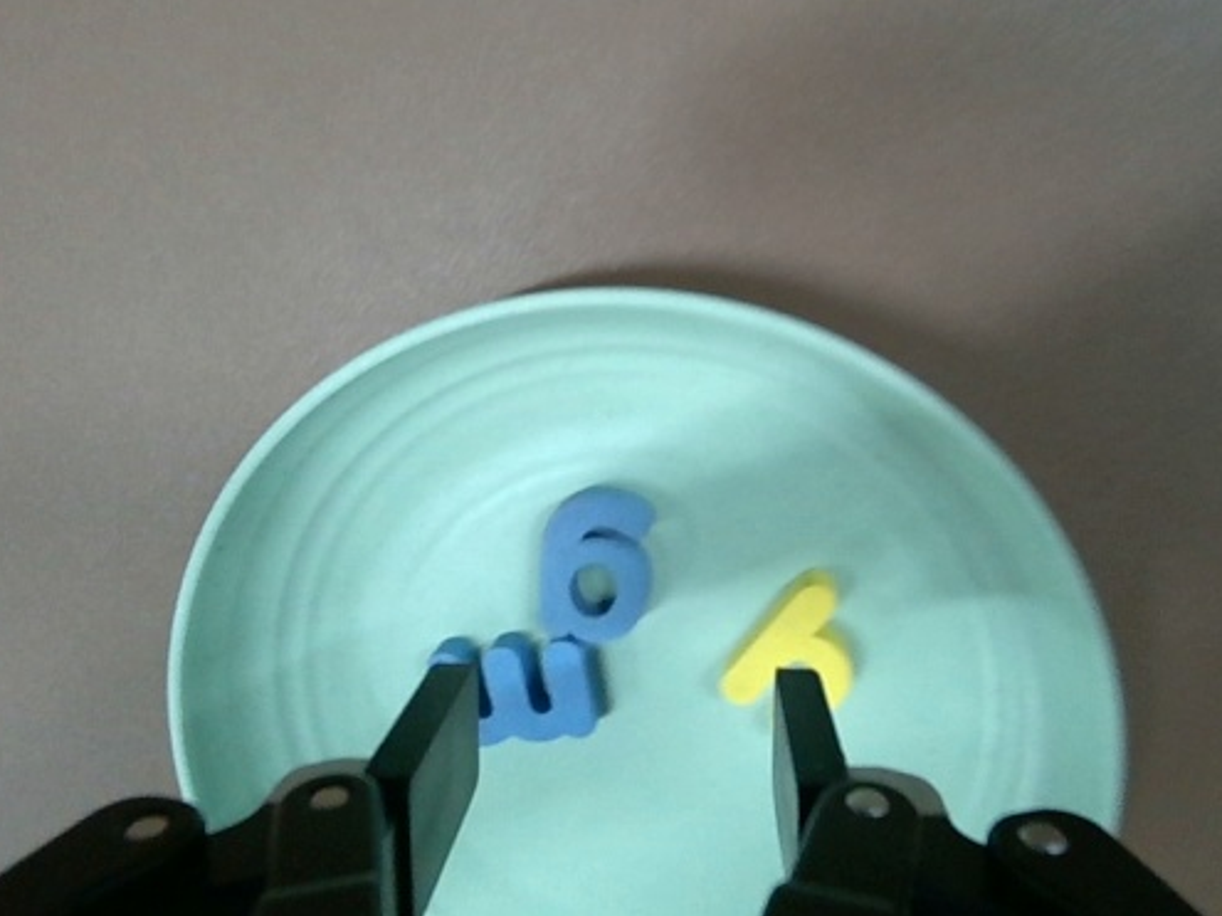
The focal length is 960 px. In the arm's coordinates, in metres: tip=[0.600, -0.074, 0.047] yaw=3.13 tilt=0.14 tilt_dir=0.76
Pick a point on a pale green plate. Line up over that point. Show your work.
Pale green plate: pixel (255, 522)
Spot straight below the gripper: (660, 619)
Gap right in the picture ≈ -0.084 m
Gap up in the picture ≈ 0.027 m
Picture right, in the arm's axes = (cos(yaw), sin(yaw)) = (cos(3.13), sin(3.13)) = (-1.000, 0.012)
Picture up, in the arm's axes = (-sin(yaw), cos(yaw)) = (-0.012, -1.000)
Move = gap right * picture right + gap up * picture up = -0.084 * (-1.000, 0.012) + 0.027 * (-0.012, -1.000) = (0.084, -0.028) m
Goal = tip + move = (0.600, -0.074) + (0.084, -0.028) = (0.684, -0.102) m
Distance to move = sqrt(0.084^2 + (-0.028)^2) = 0.089 m
Lined up already (within 0.02 m)? 0.089 >= 0.02, so no
